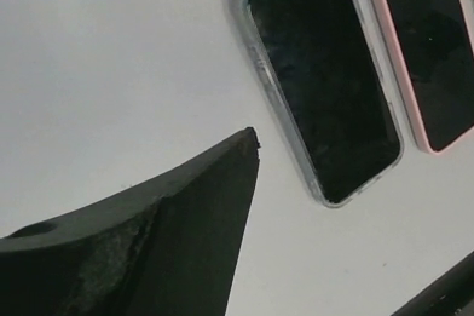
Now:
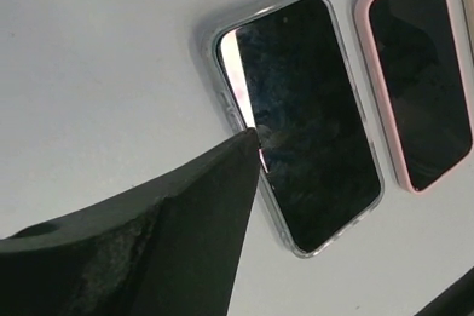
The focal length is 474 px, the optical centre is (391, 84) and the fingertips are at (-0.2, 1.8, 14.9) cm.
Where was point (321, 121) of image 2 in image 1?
[342, 78]
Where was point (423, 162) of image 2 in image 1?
[441, 125]
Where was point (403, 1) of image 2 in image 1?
out of view
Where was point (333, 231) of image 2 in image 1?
[357, 185]
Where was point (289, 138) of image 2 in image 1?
[314, 92]
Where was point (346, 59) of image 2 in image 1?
[362, 22]
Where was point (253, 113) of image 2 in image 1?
[281, 67]
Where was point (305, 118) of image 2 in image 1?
[328, 74]
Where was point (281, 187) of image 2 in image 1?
[308, 138]
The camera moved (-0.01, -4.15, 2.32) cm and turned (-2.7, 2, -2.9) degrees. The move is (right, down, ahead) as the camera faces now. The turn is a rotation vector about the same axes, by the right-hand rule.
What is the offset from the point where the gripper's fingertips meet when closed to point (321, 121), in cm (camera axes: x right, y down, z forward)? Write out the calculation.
Match in image 1: (342, 78)
Lens distortion: small
Without the rotation = (342, 78) rotated by (2.7, -2, 2.9) degrees = (326, 53)
Parallax in y = 53 - 121 = -68 px
Pixels from centre = 53 - 84 = -31 px
Depth = (focal length * move down - pixels from centre * move ahead) / parallax = (474 * (-4.15) - (-31) * 2.32) / (-68) = (-1967.1 - (-71.92)) / (-68) = -1895.18 / (-68) = 27.9 cm
Right of the camera = (x - centre x) * depth / focal length = (321 - 391) * 27.9 / 474 = -4.1 cm
Down from the camera = (y - centre y) * depth / focal length = (121 - 84) * 27.9 / 474 = 2.2 cm
From the fingertips = (right, down, depth) - fingertips = (-4.1, 2.2, 27.9) - (-0.2, 1.8, 14.9) = (-3.9, 0.4, 13.0) cm
Between the fingers? no
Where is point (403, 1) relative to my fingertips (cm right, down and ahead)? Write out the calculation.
Match in image 1: out of view, so can't triangulate
Estimated depth: about 30.4 cm
Right of the camera = (x - centre x) * depth / focal length = (403 - 391) * 30.4 / 474 = 0.8 cm
Down from the camera = (y - centre y) * depth / focal length = (1 - 84) * 30.4 / 474 = -5.3 cm
From the fingertips = (right, down, depth) - fingertips = (0.8, -5.3, 30.4) - (-0.2, 1.8, 14.9) = (1.0, -7.1, 15.5) cm
Between the fingers? no
